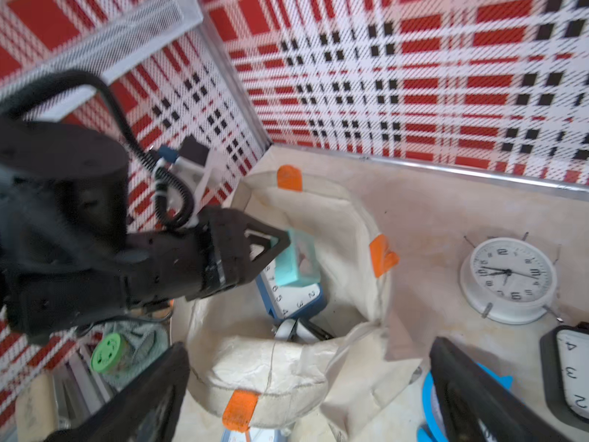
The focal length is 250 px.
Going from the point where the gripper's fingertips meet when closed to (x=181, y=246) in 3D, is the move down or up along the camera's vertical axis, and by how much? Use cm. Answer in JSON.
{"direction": "up", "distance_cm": 3.0}

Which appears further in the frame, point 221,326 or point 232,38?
point 232,38

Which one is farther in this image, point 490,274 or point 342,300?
point 342,300

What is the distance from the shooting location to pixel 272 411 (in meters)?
0.26

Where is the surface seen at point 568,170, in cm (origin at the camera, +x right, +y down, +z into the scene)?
(52.3, -9.0, 44.7)

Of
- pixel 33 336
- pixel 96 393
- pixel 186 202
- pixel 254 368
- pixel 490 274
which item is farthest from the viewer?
pixel 96 393

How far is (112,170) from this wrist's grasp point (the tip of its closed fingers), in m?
0.13

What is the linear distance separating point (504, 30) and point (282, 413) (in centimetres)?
57.0

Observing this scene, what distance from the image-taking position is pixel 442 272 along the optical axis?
42.6 cm

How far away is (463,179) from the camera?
1.724ft

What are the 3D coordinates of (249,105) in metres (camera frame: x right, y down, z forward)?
(-0.145, -0.353, 0.814)

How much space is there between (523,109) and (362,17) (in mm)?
330

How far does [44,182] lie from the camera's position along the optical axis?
0.384ft

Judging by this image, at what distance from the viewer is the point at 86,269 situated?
0.528 ft

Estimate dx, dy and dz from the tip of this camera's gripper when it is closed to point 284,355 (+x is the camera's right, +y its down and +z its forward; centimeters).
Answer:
(-1.6, 10.3, 20.8)

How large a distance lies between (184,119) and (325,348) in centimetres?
66.4

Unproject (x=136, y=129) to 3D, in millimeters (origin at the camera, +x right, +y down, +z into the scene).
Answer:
(-381, -205, 611)

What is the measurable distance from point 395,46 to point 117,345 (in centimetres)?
77.9

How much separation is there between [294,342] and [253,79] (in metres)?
0.67

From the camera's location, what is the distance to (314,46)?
1.801ft

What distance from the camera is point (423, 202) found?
0.52 m

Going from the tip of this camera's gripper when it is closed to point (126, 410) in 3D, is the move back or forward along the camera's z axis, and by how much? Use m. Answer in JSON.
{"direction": "back", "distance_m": 0.026}

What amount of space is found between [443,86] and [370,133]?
202 mm

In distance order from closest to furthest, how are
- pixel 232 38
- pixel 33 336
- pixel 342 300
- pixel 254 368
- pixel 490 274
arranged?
pixel 33 336 < pixel 254 368 < pixel 490 274 < pixel 342 300 < pixel 232 38

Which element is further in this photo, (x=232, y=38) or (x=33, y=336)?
(x=232, y=38)

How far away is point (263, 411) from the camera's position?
0.27 m

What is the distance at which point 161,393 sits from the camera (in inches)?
3.30
